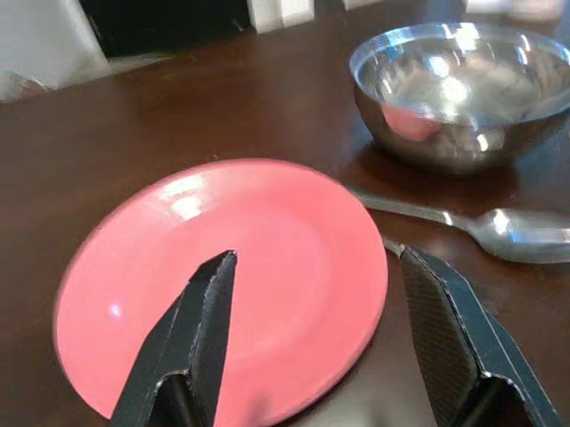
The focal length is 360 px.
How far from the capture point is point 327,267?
23.1 centimetres

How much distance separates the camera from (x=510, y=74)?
0.966 feet

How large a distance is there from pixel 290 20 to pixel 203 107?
346 mm

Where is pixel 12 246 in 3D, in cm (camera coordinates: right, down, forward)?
(-23.3, 2.9, 30.0)

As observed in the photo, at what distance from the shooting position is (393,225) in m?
0.27

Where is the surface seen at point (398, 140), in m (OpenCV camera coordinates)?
(0.081, -0.054, 0.271)

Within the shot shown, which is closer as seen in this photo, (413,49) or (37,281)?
(37,281)

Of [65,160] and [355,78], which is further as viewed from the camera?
[65,160]

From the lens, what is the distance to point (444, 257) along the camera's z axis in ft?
0.79

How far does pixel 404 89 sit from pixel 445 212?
11.8cm

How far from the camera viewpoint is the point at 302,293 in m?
0.23

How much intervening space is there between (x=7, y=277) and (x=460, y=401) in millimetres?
320

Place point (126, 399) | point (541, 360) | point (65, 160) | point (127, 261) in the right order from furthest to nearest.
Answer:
point (65, 160) → point (127, 261) → point (541, 360) → point (126, 399)

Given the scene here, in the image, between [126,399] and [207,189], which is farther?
[207,189]

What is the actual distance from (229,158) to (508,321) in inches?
10.30

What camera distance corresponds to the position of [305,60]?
51.2cm

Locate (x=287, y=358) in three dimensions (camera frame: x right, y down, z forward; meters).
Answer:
(-0.001, 0.078, 0.194)

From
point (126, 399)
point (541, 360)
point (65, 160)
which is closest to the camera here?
point (126, 399)

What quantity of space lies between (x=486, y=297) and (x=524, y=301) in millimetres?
20

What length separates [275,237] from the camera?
0.26 m

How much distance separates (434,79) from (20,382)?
1.227 feet

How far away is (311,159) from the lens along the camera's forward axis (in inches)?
13.11

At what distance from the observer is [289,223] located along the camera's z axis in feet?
0.87
